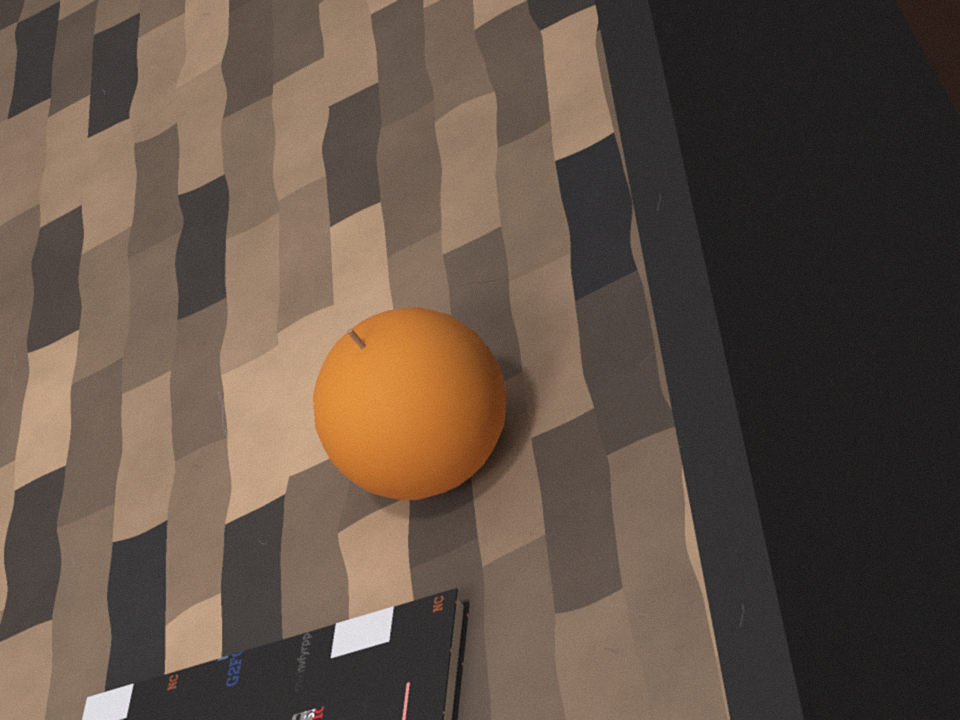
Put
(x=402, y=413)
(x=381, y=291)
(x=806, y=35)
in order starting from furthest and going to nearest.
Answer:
(x=806, y=35), (x=381, y=291), (x=402, y=413)

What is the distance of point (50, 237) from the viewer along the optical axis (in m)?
1.35

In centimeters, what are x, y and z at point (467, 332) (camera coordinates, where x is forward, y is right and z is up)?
(103.1, -0.5, 1.1)

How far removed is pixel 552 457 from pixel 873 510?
0.17 m

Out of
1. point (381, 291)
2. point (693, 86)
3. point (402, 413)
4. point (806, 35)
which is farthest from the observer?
point (806, 35)

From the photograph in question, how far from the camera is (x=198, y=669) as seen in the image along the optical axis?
3.429 feet

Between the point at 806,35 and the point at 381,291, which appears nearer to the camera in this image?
the point at 381,291

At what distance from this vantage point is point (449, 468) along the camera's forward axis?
102.0cm

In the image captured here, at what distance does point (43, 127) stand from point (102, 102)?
0.04 meters

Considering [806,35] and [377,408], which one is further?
[806,35]

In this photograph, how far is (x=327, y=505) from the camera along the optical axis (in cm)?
108.9

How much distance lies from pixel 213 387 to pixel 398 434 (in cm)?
20.2

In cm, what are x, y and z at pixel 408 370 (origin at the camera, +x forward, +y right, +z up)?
(100.9, -2.8, -0.4)

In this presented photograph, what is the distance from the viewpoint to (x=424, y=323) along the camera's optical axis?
1.02 metres

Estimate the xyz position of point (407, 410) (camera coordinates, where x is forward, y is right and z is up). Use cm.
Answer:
(100.6, -2.8, -2.0)

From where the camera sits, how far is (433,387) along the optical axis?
1.01 m

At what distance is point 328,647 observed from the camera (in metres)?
1.01

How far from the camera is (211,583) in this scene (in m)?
1.09

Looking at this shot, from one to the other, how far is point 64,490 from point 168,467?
0.06 meters

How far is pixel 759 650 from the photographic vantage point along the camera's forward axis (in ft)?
2.29

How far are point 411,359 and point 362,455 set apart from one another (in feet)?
0.14

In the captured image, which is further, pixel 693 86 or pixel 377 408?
pixel 377 408

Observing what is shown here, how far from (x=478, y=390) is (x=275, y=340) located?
19.4 centimetres
